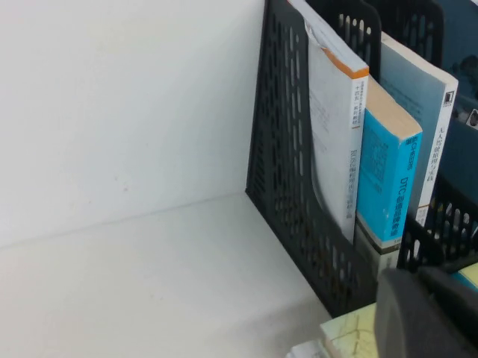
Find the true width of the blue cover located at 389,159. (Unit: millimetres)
47 millimetres
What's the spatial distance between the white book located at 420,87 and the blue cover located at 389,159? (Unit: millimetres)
87 millimetres
